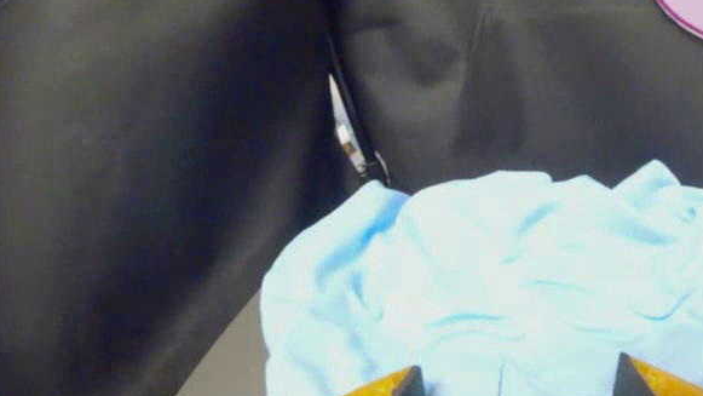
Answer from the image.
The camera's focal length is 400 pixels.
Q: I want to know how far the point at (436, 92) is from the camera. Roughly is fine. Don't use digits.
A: Forty centimetres.
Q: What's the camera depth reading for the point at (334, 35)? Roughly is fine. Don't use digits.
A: Thirty-nine centimetres.
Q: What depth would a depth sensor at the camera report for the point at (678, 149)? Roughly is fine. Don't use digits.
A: Thirty-two centimetres.
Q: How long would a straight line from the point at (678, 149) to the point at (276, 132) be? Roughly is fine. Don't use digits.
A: Forty-one centimetres.
